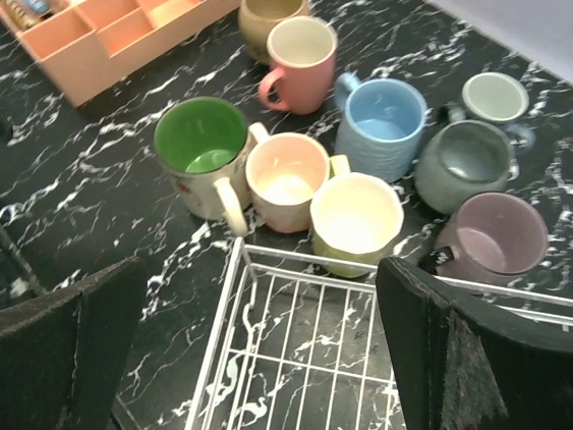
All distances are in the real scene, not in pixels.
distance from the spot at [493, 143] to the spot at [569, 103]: 218 mm
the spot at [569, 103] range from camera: 550 mm
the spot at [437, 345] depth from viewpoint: 97 mm
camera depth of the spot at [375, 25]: 627 mm
